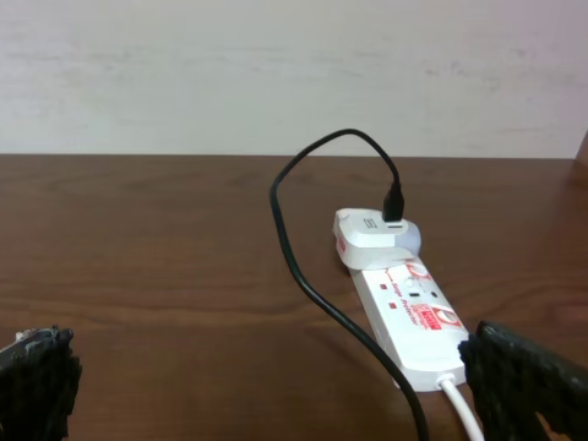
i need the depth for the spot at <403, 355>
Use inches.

11.0 in

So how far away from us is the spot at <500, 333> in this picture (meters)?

0.088 m

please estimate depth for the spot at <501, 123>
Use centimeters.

64.0 cm

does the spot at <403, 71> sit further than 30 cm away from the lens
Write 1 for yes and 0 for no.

1

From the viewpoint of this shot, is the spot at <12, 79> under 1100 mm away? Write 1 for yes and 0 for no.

1

